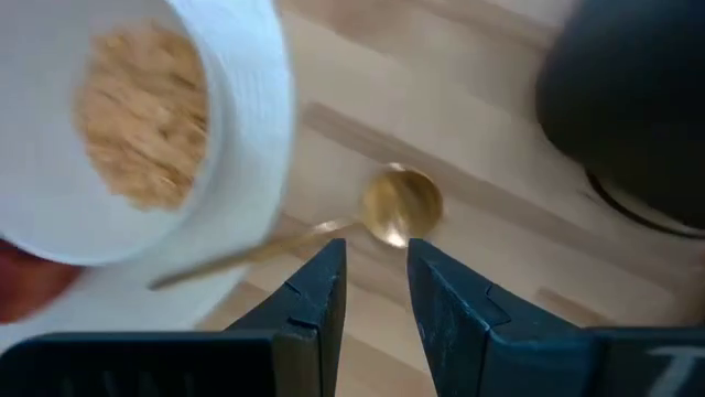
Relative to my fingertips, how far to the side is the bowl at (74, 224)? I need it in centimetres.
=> left 17 centimetres
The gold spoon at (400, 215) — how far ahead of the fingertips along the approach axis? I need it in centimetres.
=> about 13 centimetres
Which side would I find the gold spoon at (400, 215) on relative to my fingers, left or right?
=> right
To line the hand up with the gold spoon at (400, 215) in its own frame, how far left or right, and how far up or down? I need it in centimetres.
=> right 2 centimetres / down 4 centimetres
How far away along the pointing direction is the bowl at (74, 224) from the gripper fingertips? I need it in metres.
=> about 0.08 metres
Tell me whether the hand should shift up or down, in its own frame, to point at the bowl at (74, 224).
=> down
